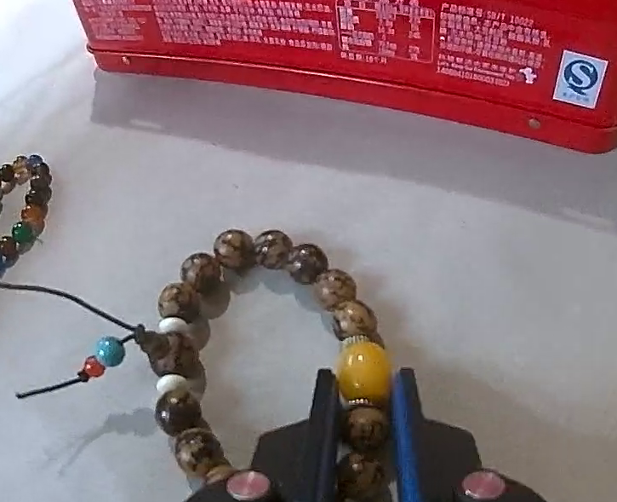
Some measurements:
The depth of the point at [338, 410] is 11.0 centimeters.
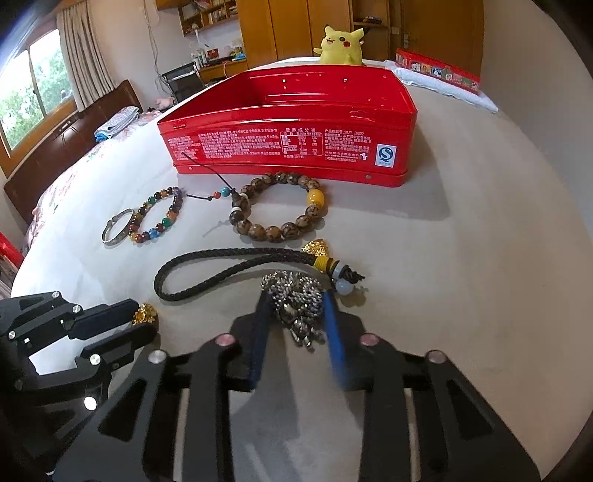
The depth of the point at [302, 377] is 9.7 centimeters.
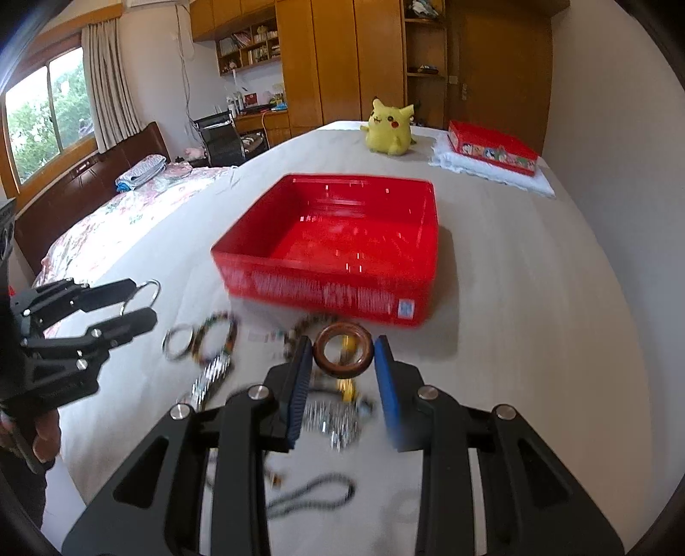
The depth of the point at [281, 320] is 28.3 centimeters.
